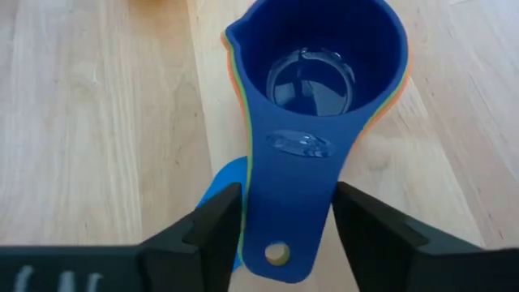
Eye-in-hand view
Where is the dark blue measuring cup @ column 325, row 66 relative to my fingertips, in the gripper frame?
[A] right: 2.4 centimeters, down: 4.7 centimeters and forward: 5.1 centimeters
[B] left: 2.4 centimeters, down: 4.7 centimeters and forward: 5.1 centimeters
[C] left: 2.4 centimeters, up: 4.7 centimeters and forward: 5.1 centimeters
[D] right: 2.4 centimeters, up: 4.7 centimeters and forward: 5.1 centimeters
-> D
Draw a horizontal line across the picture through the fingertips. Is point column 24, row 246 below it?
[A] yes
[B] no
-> A
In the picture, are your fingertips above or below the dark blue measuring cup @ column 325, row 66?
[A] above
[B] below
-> B
